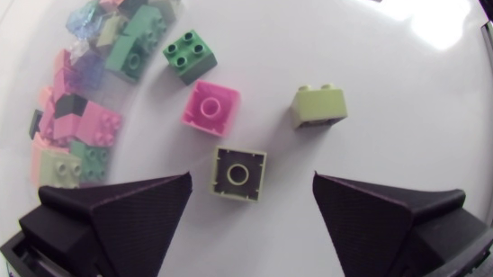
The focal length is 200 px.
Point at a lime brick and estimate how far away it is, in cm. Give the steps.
Pixel: (320, 106)
Edges: (317, 89), (320, 123)
Span in pixels = sqrt((320 - 317)^2 + (123 - 89)^2) = 34 px
True span ≈ 2.1 cm
Distance = focal length * true span / span in pixels = 200 * 2.1 / 34 = 12.4 cm
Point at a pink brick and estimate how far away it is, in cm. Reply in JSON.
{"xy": [210, 107], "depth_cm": 13.6}
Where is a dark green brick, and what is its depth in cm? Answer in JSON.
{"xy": [189, 53], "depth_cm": 14.2}
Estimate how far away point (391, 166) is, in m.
0.139
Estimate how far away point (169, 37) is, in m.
0.168
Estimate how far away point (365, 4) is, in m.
0.168
